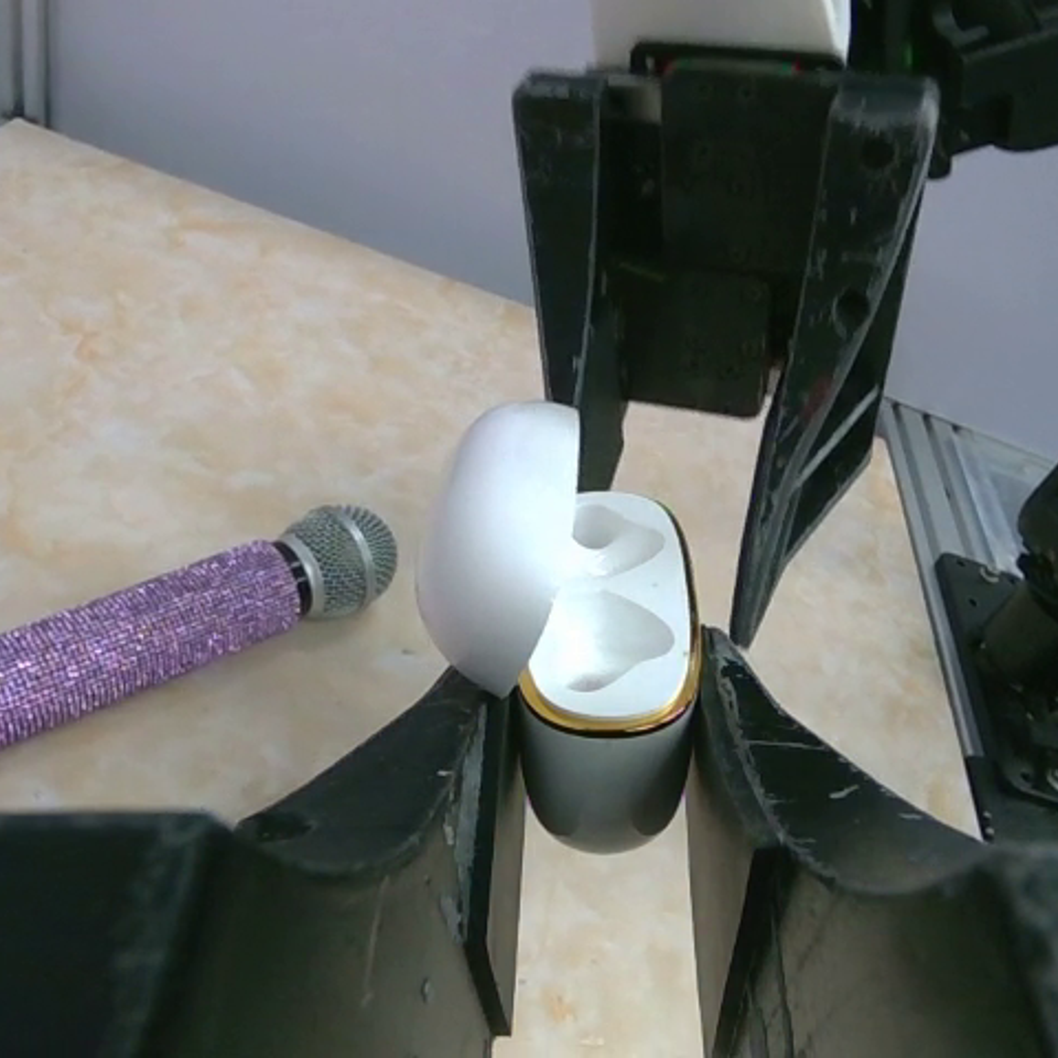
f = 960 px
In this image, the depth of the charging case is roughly 0.104 metres.
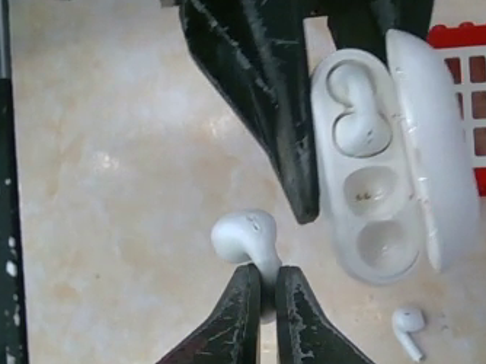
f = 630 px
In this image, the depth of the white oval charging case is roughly 0.166 metres.
